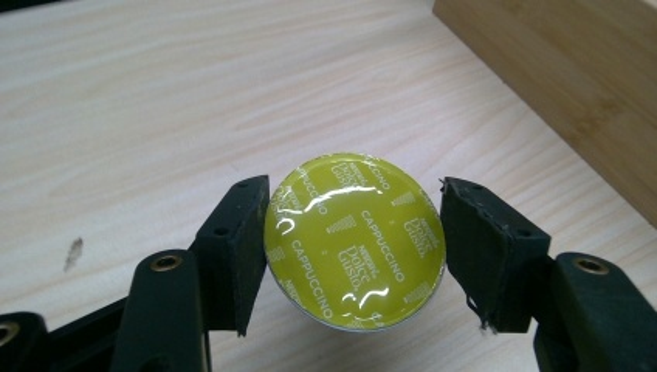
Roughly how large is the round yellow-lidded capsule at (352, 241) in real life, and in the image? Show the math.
Physical span ≈ 4.5 cm
Edges: (265, 241), (443, 241)
Span in pixels = 443 - 265 = 178 px
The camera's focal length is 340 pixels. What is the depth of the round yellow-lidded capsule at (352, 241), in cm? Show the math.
Depth = focal length · physical span / span in pixels = 340 · 4.5 / 178 = 8.6 cm
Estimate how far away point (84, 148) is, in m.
0.185
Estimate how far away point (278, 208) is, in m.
0.085
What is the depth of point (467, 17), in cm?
22.7
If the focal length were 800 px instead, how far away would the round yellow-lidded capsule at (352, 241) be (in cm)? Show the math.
Depth = focal length · physical span / span in pixels = 800 · 4.5 / 178 = 20.2 cm
